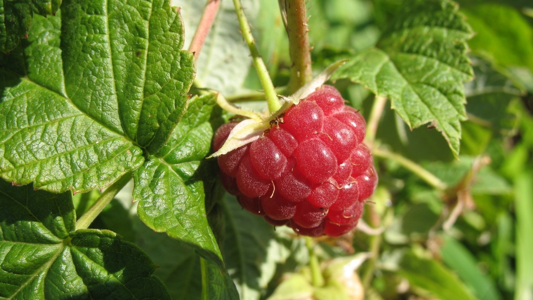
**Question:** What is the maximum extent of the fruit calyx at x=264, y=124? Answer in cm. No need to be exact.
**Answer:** Around 2 cm.

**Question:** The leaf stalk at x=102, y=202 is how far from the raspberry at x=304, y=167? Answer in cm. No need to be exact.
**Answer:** Around 3 cm.

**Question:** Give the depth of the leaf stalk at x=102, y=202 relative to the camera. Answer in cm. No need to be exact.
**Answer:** Around 8 cm.

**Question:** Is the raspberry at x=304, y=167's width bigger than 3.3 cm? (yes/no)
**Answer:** No.

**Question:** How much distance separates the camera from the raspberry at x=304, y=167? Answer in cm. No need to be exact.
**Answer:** Around 7 cm.

